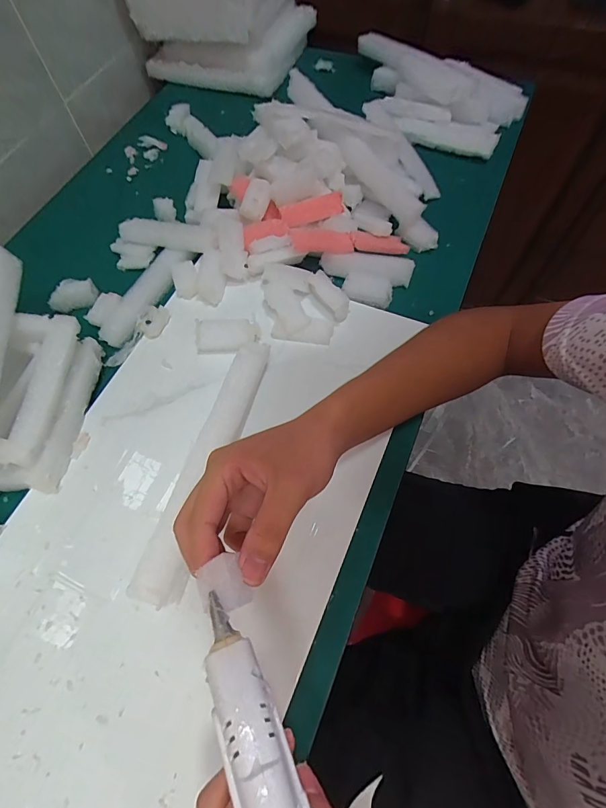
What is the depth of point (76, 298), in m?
0.465
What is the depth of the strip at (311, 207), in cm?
47.4
